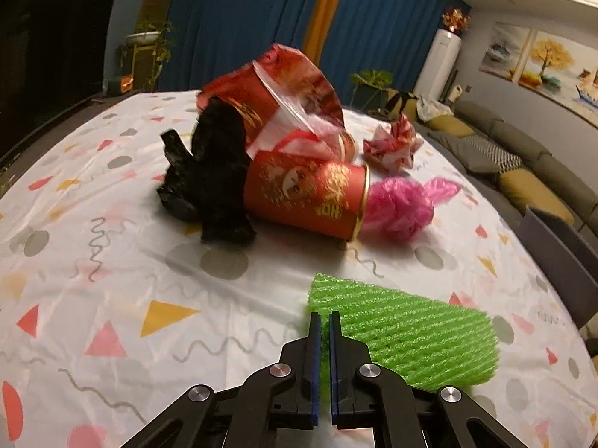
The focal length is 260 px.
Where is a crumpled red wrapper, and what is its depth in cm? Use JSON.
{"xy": [392, 147], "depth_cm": 30.8}
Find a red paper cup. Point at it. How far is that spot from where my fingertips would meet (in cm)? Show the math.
Where the fingertips would meet: at (325, 323), depth ≈ 13.1 cm
Red paper cup: at (307, 194), depth ≈ 16.5 cm
Forward = object depth - fingertip depth = 16.5 - 13.1 = 3.4 cm
Right of the fingertips ≈ -1.2 cm
Down from the fingertips ≈ -7.5 cm
Total distance = √(forward² + right² + down²) = √(3.4² + (-1.2)² + (-7.5)²) = 8.3 cm
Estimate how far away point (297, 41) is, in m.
2.205
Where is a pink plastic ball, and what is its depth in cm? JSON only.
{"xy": [397, 207], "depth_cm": 20.0}
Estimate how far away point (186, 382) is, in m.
0.102
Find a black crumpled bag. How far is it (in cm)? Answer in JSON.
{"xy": [209, 185], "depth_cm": 16.5}
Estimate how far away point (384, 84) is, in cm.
122.8
